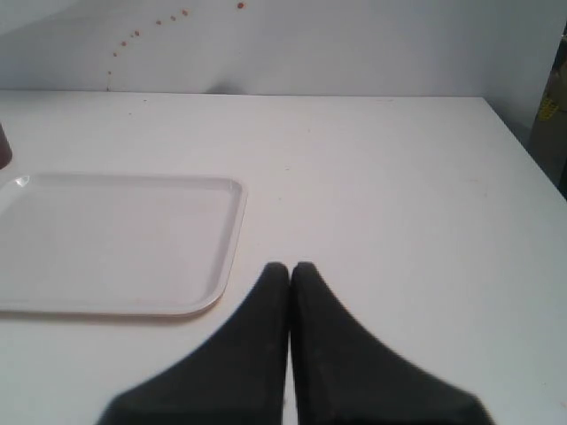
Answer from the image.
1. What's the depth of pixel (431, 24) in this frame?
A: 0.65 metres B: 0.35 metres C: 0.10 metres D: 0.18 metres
A
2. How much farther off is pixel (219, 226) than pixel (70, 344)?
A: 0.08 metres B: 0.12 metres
B
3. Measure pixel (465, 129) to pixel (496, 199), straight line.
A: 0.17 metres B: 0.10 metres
A
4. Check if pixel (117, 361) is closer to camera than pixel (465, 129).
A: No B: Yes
B
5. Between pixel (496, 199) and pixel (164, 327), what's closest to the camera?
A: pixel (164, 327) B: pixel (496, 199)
A
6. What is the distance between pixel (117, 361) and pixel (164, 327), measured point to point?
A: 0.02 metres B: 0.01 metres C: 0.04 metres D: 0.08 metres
C
